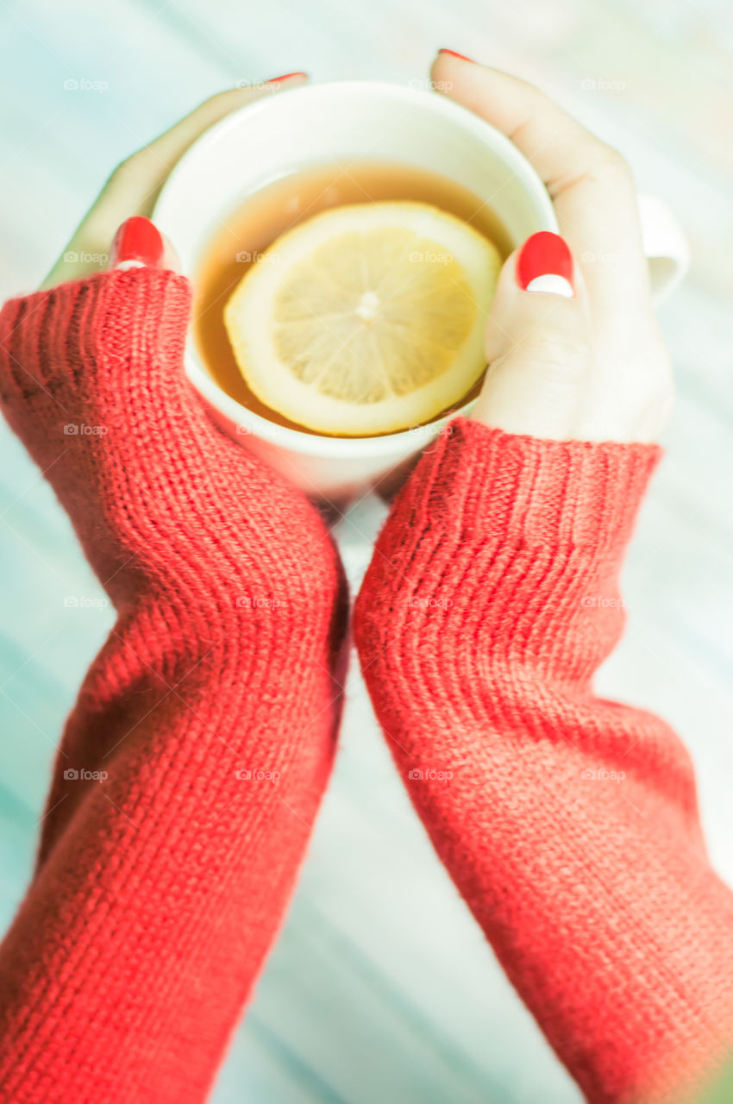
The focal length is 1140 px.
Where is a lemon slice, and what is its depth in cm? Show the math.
Position in the image: (366, 318)
Opposite edges: (240, 366), (500, 265)
Span in the image = sqrt((500 - 240)**2 + (366 - 265)**2) = 279 px
Physical span ~ 6.7 cm
Distance from the camera = focal length * physical span / span in the image = 1140 * 6.7 / 279 = 27.4 cm
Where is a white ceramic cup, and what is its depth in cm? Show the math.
Position in the image: (347, 142)
Opposite edges: (189, 359), (493, 129)
Span in the image = sqrt((493 - 189)**2 + (359 - 129)**2) = 381 px
Physical span ~ 8.6 cm
Distance from the camera = focal length * physical span / span in the image = 1140 * 8.6 / 381 = 25.7 cm
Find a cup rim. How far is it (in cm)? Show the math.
Position in the image: (315, 94)
Opposite edges: (272, 442), (414, 87)
Span in the image = sqrt((414 - 272)**2 + (442 - 87)**2) = 382 px
Physical span ~ 8.3 cm
Distance from the camera = focal length * physical span / span in the image = 1140 * 8.3 / 382 = 24.8 cm
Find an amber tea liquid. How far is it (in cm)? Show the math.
Position in the image: (288, 214)
Opposite edges: (193, 316), (434, 172)
Span in the image = sqrt((434 - 193)**2 + (316 - 172)**2) = 281 px
Physical span ~ 6.9 cm
Distance from the camera = focal length * physical span / span in the image = 1140 * 6.9 / 281 = 28.0 cm
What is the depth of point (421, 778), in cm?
26.2
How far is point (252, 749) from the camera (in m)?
0.264
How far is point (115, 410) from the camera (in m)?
0.255
